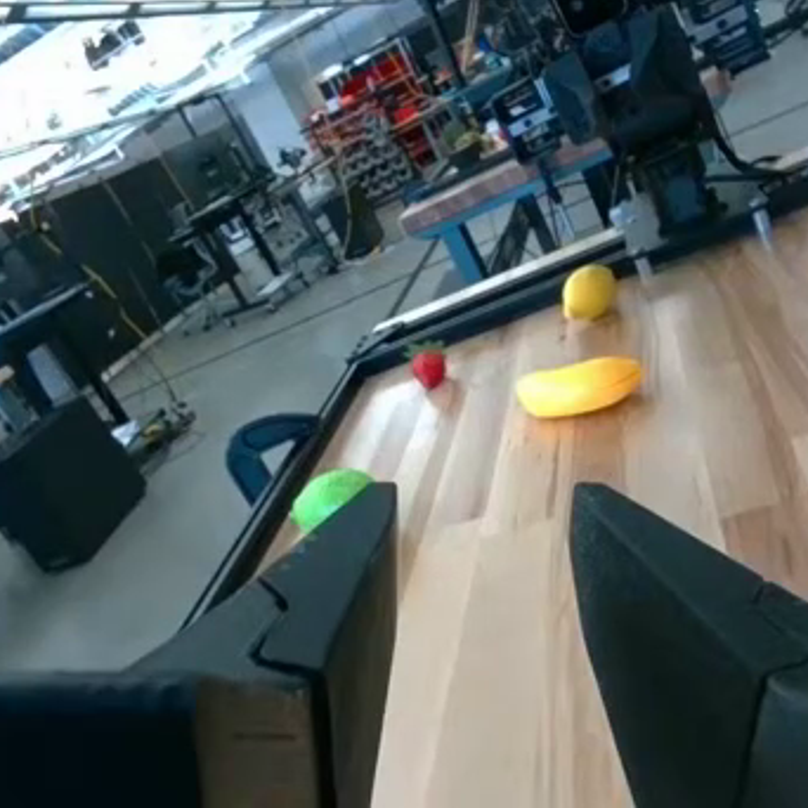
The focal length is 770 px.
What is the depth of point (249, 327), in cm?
568.6
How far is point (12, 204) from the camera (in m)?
4.990
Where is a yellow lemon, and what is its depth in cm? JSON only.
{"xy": [594, 284], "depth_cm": 65.6}
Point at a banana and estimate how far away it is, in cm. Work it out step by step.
Location: (572, 391)
Edge pixels: (520, 401), (642, 373)
Apparent span = √((642 - 520)² + (401 - 373)²) = 125 px
True span ≈ 8.5 cm
Distance from the camera = focal length · true span / apparent span = 770 · 8.5 / 125 = 52.4 cm
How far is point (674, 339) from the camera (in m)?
0.557
